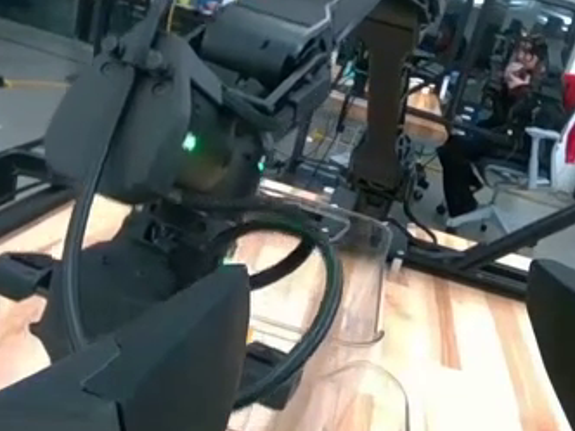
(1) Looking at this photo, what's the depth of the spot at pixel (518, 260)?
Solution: 35.0 inches
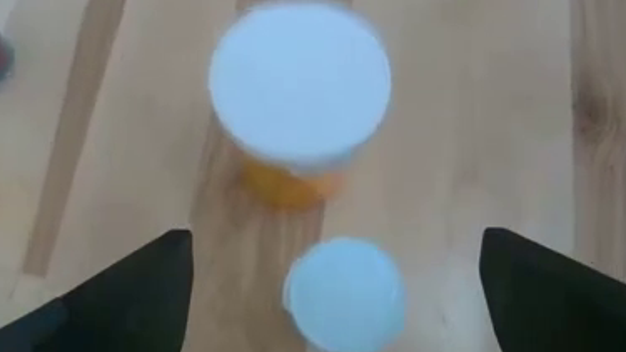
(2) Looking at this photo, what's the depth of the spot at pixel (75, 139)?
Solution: 7.5 inches
